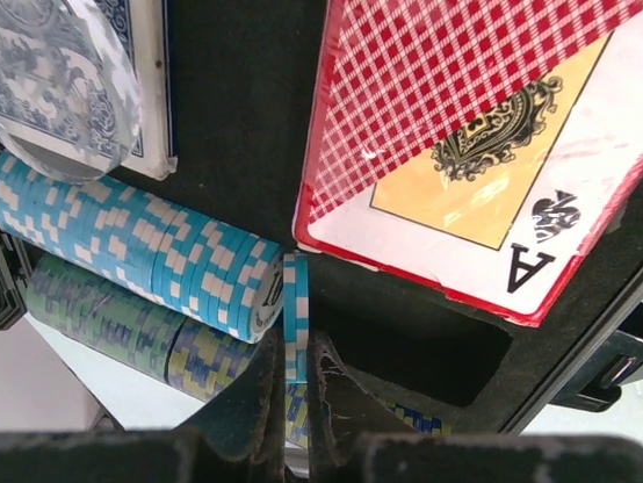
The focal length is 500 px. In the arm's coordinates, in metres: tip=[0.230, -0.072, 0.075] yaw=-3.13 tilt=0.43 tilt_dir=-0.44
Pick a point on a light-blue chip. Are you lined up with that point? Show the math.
Light-blue chip: pixel (296, 300)
Going straight down, the gripper lands at: (334, 276)
Error right in the image ≈ 0.000 m
Error up in the image ≈ 0.018 m, ignoring height (the point only appears below the landing spot because of the viewpoint)
Image right, in the arm's axes = (cos(yaw), sin(yaw)) = (cos(-3.13), sin(-3.13)) = (-1.000, -0.012)
Image up, in the arm's axes = (-sin(yaw), cos(yaw)) = (0.012, -1.000)
Move = error right × image right + error up × image up = 0.000 × (-1.000, -0.012) + 0.018 × (0.012, -1.000) = (0.000, -0.018) m
New position = tip + move = (0.230, -0.072) + (0.000, -0.018) = (0.230, -0.090) m
Distance to move = √(0.000² + (-0.018)²) = 0.018 m
Lined up (within 0.02 m)? 0.018 < 0.02, so yes
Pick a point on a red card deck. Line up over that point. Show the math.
Red card deck: pixel (471, 152)
Going straight down, the gripper lands at: (334, 276)
Error right in the image ≈ 0.037 m
Error up in the image ≈ 0.065 m
Image right, in the arm's axes = (cos(yaw), sin(yaw)) = (cos(-3.13), sin(-3.13)) = (-1.000, -0.012)
Image up, in the arm's axes = (-sin(yaw), cos(yaw)) = (0.012, -1.000)
Move = error right × image right + error up × image up = 0.037 × (-1.000, -0.012) + 0.065 × (0.012, -1.000) = (-0.036, -0.065) m
New position = tip + move = (0.230, -0.072) + (-0.036, -0.065) = (0.194, -0.137) m
Distance to move = √((-0.036)² + (-0.065)²) = 0.074 m
Lined up to begin with (within 0.02 m)? 0.074 ≥ 0.02, so no
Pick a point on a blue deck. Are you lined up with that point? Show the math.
Blue deck: pixel (147, 70)
Going straight down, the gripper lands at: (334, 276)
Error right in the image ≈ -0.042 m
Error up in the image ≈ 0.070 m
Image right, in the arm's axes = (cos(yaw), sin(yaw)) = (cos(-3.13), sin(-3.13)) = (-1.000, -0.012)
Image up, in the arm's axes = (-sin(yaw), cos(yaw)) = (0.012, -1.000)
Move = error right × image right + error up × image up = -0.042 × (-1.000, -0.012) + 0.070 × (0.012, -1.000) = (0.043, -0.069) m
New position = tip + move = (0.230, -0.072) + (0.043, -0.069) = (0.273, -0.141) m
Distance to move = √(0.043² + (-0.069)²) = 0.081 m
Lined up (within 0.02 m)? 0.081 ≥ 0.02, so no
